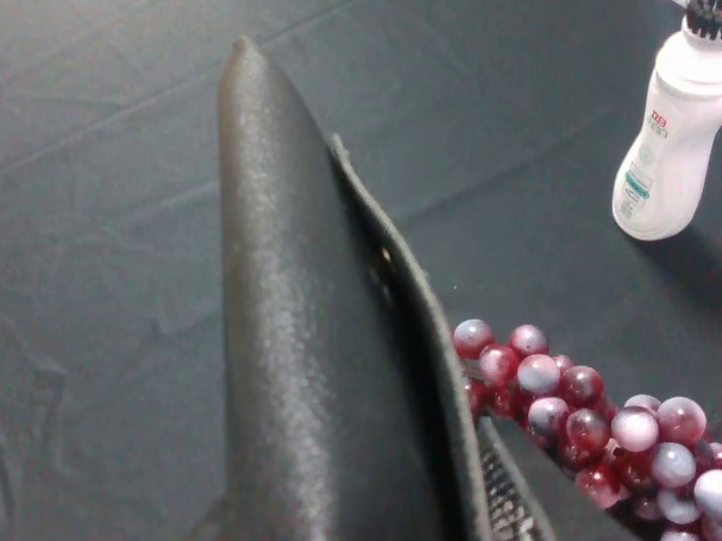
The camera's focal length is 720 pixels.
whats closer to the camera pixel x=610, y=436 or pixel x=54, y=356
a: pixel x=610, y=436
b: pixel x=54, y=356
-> a
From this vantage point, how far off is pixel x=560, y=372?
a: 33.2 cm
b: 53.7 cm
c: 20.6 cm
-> a
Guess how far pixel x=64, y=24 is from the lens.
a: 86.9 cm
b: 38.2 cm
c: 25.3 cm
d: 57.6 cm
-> d
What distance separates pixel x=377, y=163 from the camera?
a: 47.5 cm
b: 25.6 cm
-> a
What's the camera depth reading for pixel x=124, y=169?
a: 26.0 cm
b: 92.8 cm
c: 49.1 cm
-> c
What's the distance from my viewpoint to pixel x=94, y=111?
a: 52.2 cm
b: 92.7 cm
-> a
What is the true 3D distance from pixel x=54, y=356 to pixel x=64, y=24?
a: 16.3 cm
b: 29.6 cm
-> b
